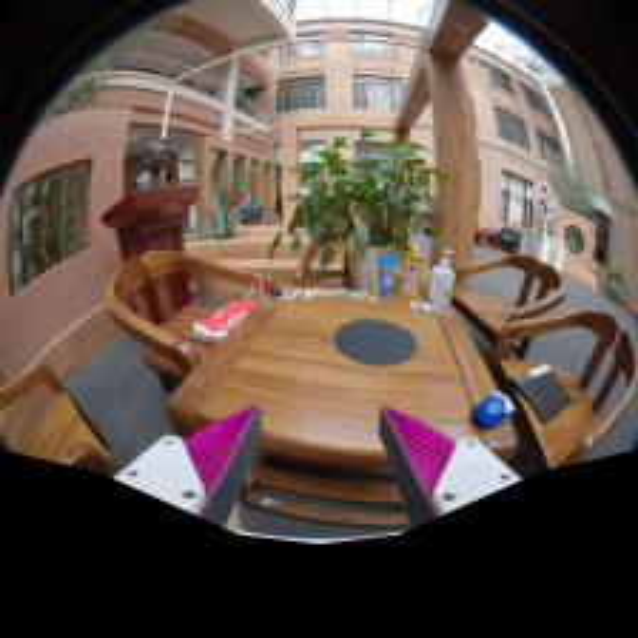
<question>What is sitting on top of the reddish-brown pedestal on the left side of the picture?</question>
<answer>It is a dark bust of a person.</answer>
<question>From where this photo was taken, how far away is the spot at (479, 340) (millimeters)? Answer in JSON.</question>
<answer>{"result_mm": 1731}</answer>
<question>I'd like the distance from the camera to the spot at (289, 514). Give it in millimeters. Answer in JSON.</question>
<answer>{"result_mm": 636}</answer>
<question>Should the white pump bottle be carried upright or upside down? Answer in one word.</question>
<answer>Upright</answer>
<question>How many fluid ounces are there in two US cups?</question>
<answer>There are 16 US fluid ounces in two US cups.</answer>
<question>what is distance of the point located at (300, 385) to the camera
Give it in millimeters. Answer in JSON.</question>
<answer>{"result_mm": 477}</answer>
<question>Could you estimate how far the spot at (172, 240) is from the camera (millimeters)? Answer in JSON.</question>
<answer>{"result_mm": 1569}</answer>
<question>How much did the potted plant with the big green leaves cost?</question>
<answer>I can't tell the plant's price from a photo.</answer>
